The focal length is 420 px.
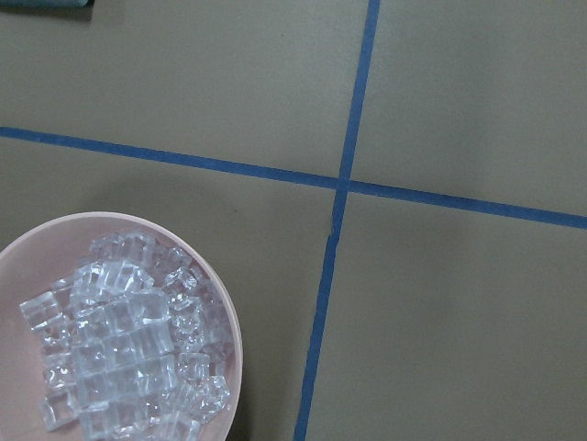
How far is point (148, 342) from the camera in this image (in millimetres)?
318

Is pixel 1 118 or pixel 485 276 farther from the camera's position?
pixel 1 118

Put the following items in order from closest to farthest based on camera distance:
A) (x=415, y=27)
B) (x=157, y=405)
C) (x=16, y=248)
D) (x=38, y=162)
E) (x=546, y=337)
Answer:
(x=16, y=248) < (x=157, y=405) < (x=546, y=337) < (x=415, y=27) < (x=38, y=162)

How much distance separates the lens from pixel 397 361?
35.5cm

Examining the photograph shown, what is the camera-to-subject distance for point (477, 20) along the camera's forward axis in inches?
14.61

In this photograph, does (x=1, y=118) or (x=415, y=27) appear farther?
(x=1, y=118)

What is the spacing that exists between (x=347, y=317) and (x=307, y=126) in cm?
17.1

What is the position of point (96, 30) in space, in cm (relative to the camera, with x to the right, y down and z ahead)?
(-19.1, -18.1, 40.7)

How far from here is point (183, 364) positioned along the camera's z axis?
31.8 cm

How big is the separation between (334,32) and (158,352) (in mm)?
308

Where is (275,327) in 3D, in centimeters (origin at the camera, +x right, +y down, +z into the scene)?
(-1.7, 9.4, 36.7)

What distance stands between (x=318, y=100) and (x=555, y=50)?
20.6 cm

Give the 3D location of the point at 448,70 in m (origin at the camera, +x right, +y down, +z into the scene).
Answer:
(0.134, -0.130, 0.370)

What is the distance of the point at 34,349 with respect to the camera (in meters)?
0.344

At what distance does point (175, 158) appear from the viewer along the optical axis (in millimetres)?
388

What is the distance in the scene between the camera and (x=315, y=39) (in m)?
0.385

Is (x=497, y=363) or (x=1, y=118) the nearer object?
(x=497, y=363)

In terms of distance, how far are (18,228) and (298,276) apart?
268 millimetres

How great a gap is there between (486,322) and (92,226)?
318mm

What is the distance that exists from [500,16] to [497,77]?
5.6cm

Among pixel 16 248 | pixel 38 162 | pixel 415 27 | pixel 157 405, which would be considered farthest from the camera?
pixel 38 162

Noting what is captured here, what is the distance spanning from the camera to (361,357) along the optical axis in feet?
1.173

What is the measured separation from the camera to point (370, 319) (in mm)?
360
